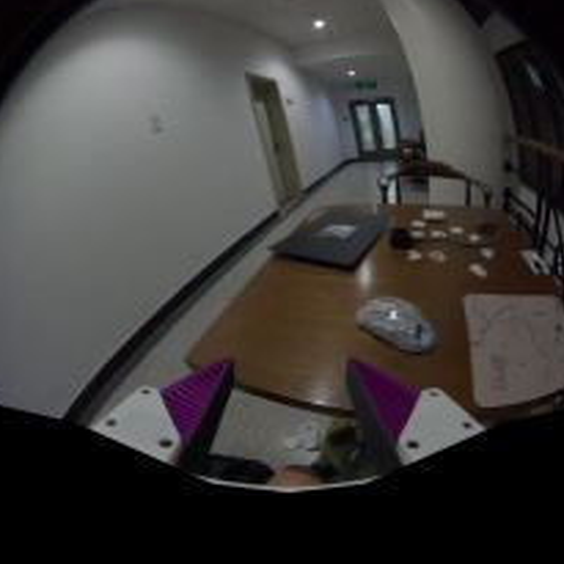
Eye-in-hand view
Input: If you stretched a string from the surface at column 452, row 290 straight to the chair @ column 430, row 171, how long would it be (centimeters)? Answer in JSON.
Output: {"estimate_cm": 118.5}
